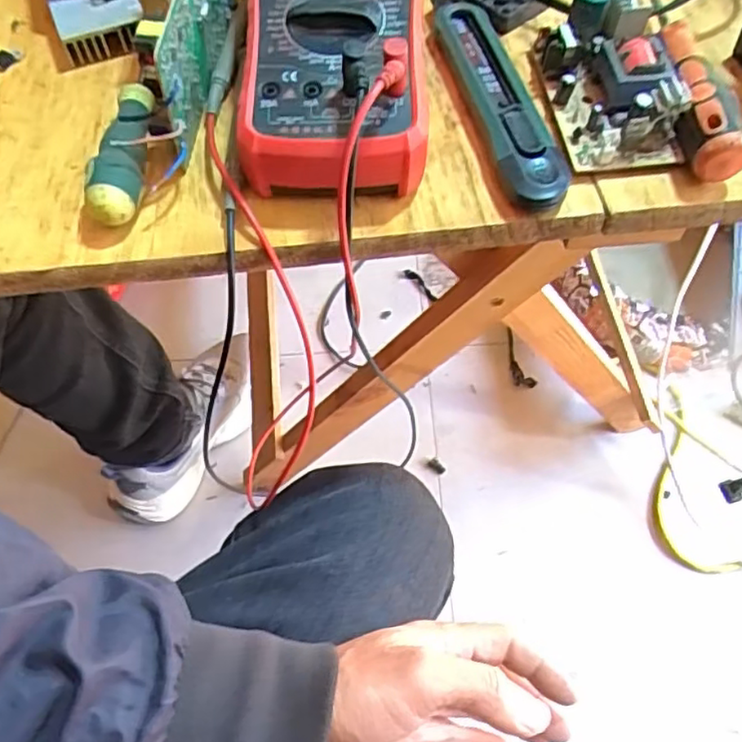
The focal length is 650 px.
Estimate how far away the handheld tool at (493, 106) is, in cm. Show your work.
Edges: (454, 0), (548, 210)
Real size parallel to the image plane ≈ 11.8 cm
Size in pixels = sqrt((548 - 454)^2 + (210 - 0)^2) = 230 px
Distance from the camera = focal length * real size / size in pixels = 650 * 11.8 / 230 = 33.3 cm
